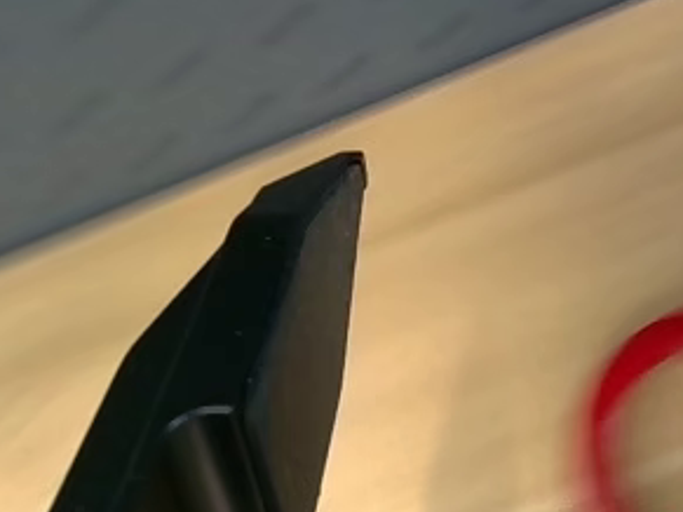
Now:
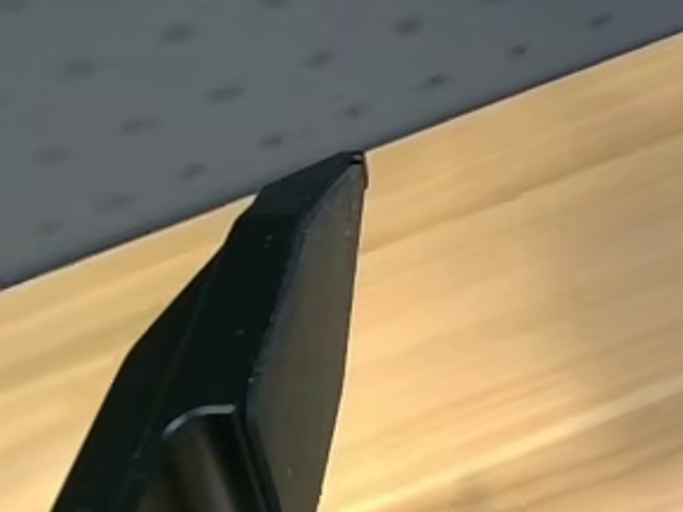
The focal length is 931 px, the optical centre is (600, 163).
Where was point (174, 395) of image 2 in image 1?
on the gripper
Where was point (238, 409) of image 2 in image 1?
on the gripper
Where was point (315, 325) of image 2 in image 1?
on the gripper
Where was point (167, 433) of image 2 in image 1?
on the gripper
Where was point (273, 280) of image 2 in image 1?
on the gripper
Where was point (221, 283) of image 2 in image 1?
on the gripper
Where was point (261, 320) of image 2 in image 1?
on the gripper
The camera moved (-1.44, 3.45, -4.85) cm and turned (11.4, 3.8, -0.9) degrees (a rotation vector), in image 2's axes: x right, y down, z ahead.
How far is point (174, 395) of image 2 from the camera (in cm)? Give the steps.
Match in image 1: it moves with the camera, so can't triangulate
Depth by eye ≈ 7.8 cm
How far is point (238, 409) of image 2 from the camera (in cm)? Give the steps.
Match in image 1: it moves with the camera, so can't triangulate
Depth by eye ≈ 7.7 cm
